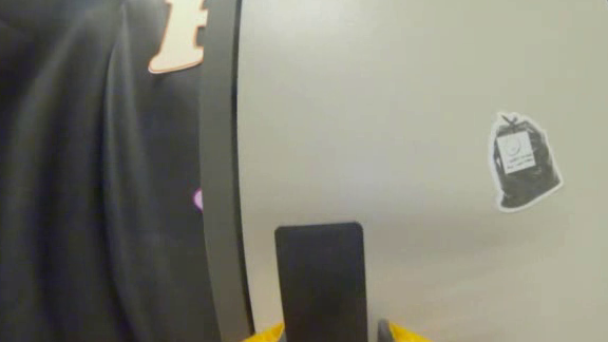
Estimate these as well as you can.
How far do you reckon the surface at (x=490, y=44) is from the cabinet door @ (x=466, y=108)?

4.5 centimeters

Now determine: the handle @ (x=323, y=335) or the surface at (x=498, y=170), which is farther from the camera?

The surface at (x=498, y=170)

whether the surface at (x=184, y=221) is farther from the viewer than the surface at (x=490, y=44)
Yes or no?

Yes

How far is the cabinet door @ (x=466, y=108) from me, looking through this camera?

14.7 centimeters

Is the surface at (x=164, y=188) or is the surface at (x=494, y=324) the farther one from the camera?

The surface at (x=164, y=188)

